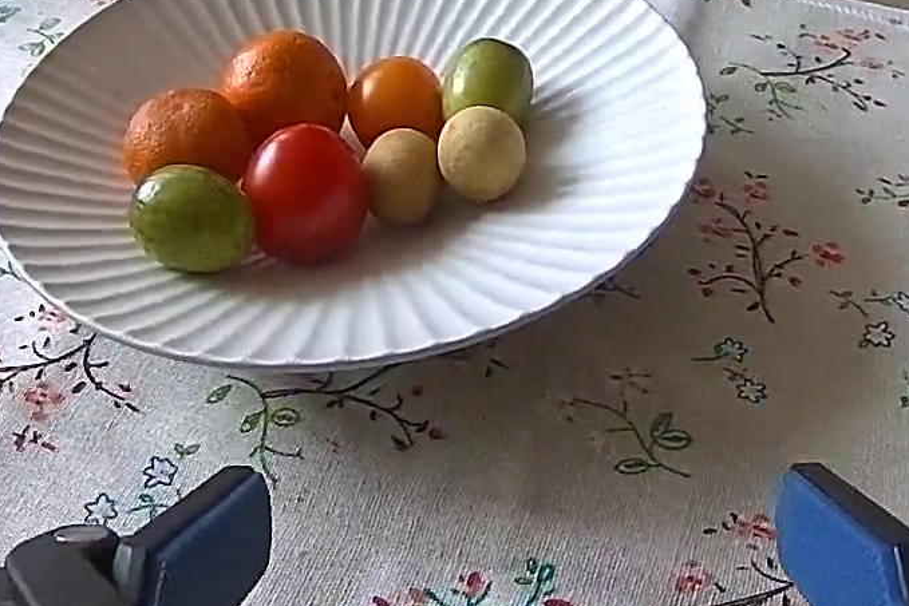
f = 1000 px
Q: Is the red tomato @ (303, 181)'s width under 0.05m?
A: yep
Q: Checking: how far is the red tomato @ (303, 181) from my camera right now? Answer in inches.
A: 10.1in
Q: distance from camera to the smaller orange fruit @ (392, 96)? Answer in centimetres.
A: 29.4cm
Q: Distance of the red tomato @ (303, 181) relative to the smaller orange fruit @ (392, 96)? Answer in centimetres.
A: 5.0cm
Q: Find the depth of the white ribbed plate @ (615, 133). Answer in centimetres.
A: 28.2cm
